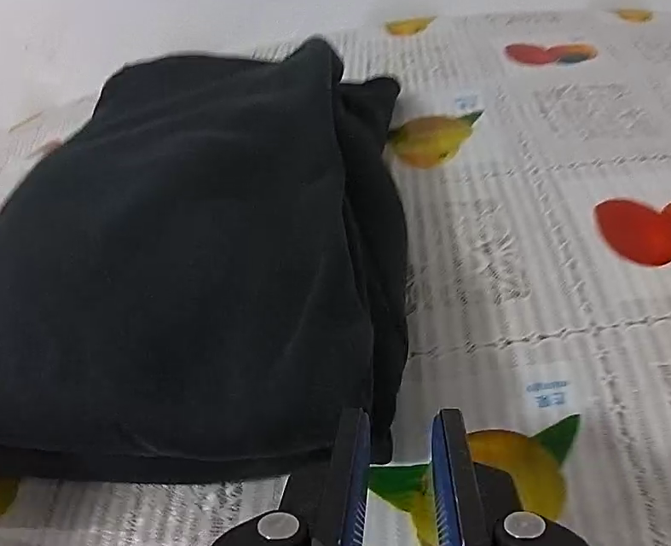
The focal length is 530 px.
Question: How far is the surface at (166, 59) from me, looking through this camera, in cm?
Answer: About 40.9 centimetres from the camera.

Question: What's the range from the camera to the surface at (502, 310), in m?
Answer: The camera is 0.225 metres from the surface at (502, 310).

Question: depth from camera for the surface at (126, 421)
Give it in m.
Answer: I'd estimate 0.168 metres.

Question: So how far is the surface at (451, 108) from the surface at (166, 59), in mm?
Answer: Around 242 millimetres, point to point.

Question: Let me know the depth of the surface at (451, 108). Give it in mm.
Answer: About 360 millimetres from the camera.

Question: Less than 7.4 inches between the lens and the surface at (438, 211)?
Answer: nope

